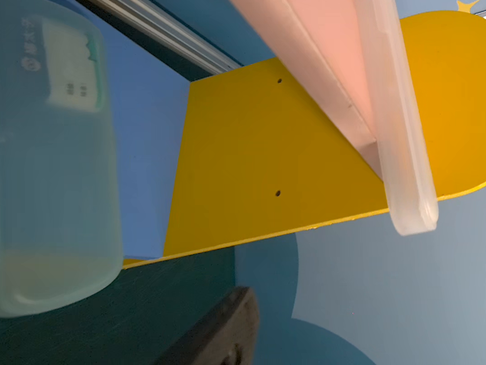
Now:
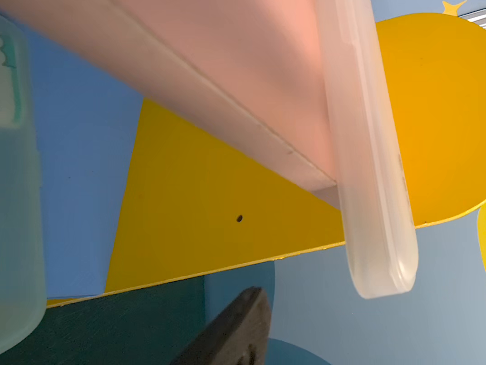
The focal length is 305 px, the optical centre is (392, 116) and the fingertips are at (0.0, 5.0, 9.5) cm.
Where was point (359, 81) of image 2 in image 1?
[393, 59]
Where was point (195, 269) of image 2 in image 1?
[240, 237]
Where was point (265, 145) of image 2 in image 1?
[335, 99]
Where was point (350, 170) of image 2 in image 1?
[386, 132]
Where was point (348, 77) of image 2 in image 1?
[383, 59]
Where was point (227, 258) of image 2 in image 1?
[269, 227]
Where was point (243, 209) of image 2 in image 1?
[282, 184]
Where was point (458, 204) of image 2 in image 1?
[472, 179]
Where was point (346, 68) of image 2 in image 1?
[382, 52]
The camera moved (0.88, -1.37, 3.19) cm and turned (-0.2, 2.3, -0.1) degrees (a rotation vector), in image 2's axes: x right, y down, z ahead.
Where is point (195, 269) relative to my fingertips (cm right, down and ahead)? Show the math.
In image 1: (240, 237)
Lens distortion: small
Without the rotation = (240, 237) rotated by (0.2, -2.3, 0.1) degrees = (224, 238)
Disparity in y = 238 - 269 = -31 px
Pixels from centre = 238 - 116 = 122 px
Depth = (focal length * move down - pixels from centre * move ahead) / disparity = (305 * (-1.37) - 122 * 3.19) / (-31) = (-417.85 - 389.18) / (-31) = -807.03 / (-31) = 26.0 cm
Right of the camera: about -16.8 cm
Down from the camera: about 12.1 cm
From the fingertips = (right, down, depth) - fingertips = (-16.8, 12.1, 26.0) - (0.0, 5.0, 9.5) = (-16.8, 7.1, 16.5) cm
Would closing now pinch that exact spot? no
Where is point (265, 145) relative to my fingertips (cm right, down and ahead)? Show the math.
In image 1: (335, 99)
Lens distortion: small
Without the rotation = (335, 99) rotated by (0.2, -2.3, 0.1) degrees = (322, 98)
Disparity in x = 322 - 265 = 57 px
Pixels from centre = 322 - 392 = -70 px
Depth = (focal length * move right - pixels from centre * move ahead) / disparity = (305 * 0.88 - (-70) * 3.19) / 57 = (268.4 - (-223.3)) / 57 = 491.7 / 57 = 8.6 cm
Right of the camera = (x - centre x) * depth / focal length = (265 - 392) * 8.6 / 305 = -3.6 cm
Down from the camera = (y - centre y) * depth / focal length = (145 - 116) * 8.6 / 305 = 0.8 cm
From the fingertips = (right, down, depth) - fingertips = (-3.6, 0.8, 8.6) - (0.0, 5.0, 9.5) = (-3.6, -4.2, -0.9) cm
Would closing now pinch that exact spot? no
